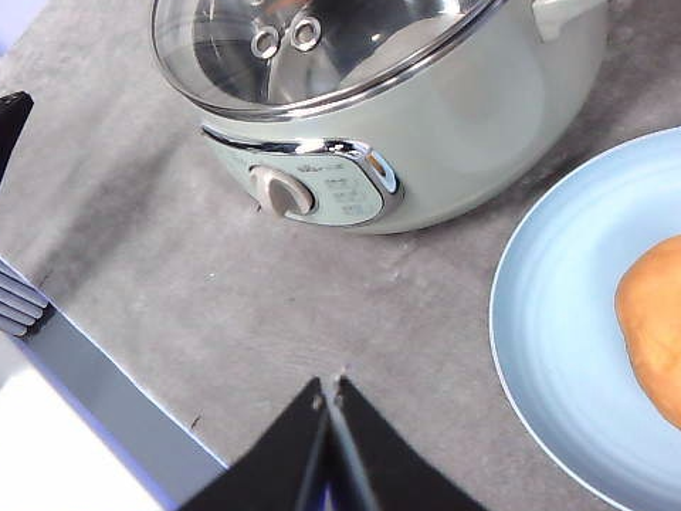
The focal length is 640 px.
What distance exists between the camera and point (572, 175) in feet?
1.147

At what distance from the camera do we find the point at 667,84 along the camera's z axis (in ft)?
1.246

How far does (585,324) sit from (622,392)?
3.9 cm

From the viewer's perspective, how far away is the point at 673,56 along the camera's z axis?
387 millimetres

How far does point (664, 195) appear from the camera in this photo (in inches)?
13.47

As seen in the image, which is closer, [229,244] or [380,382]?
[380,382]

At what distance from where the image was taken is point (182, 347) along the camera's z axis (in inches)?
17.41

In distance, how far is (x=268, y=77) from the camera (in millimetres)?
429

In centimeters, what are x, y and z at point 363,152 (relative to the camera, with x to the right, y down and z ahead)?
(1.1, -5.0, 31.4)

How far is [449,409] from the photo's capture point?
345 millimetres

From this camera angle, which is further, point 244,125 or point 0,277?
point 0,277

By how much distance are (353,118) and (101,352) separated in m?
0.301

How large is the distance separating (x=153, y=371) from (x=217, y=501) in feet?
1.257

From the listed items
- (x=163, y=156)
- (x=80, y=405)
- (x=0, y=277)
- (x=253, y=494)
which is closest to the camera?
(x=253, y=494)

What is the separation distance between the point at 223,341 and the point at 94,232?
0.612ft

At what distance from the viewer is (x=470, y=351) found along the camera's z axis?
0.355 m

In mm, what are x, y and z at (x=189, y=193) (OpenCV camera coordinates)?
(-121, -49, 512)
